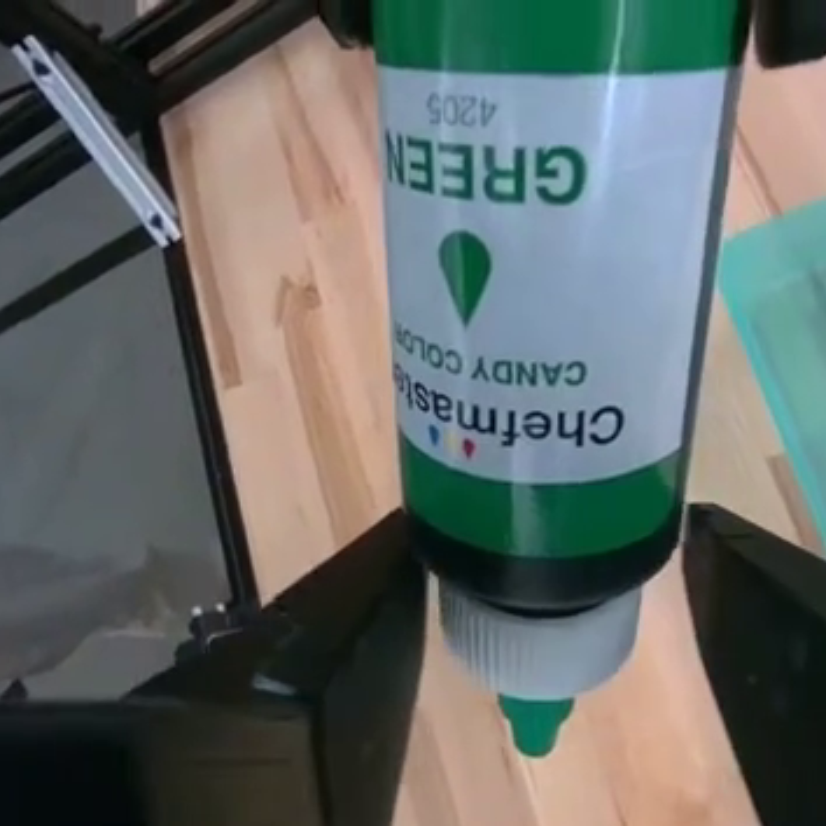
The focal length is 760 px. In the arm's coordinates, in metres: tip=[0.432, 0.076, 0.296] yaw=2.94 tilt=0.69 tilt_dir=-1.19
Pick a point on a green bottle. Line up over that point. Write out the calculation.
Green bottle: at (549, 278)
Going straight down, the gripper lands at: (573, 544)
Gap right in the picture: about 0.014 m, ignoring height (the point only appears left of the landing spot because of the viewpoint)
Gap up in the picture: about 0.020 m
Picture right, in the arm's axes = (cos(yaw), sin(yaw)) = (cos(2.94), sin(2.94)) = (-0.980, 0.200)
Picture up, in the arm's axes = (-sin(yaw), cos(yaw)) = (-0.200, -0.980)
Move = gap right * picture right + gap up * picture up = 0.014 * (-0.980, 0.200) + 0.020 * (-0.200, -0.980) = (-0.018, -0.017) m
Goal = tip + move = (0.432, 0.076) + (-0.018, -0.017) = (0.414, 0.059) m
Length of the move = sqrt((-0.018)^2 + (-0.017)^2) = 0.025 m
Lined up before moving (within 0.02 m)? 0.025 >= 0.02, so no
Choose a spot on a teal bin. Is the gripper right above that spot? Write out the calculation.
Teal bin: at (820, 295)
Going straight down, the gripper lands at: (573, 544)
Gap right in the picture: about 0.031 m
Gap up in the picture: about 0.137 m
Picture right, in the arm's axes = (cos(yaw), sin(yaw)) = (cos(2.94), sin(2.94)) = (-0.980, 0.200)
Picture up, in the arm's axes = (-sin(yaw), cos(yaw)) = (-0.200, -0.980)
Move = gap right * picture right + gap up * picture up = 0.031 * (-0.980, 0.200) + 0.137 * (-0.200, -0.980) = (-0.058, -0.128) m
Goal = tip + move = (0.432, 0.076) + (-0.058, -0.128) = (0.374, -0.052) m
Length of the move = sqrt((-0.058)^2 + (-0.128)^2) = 0.141 m
Lined up (within 0.02 m)? 0.141 >= 0.02, so no
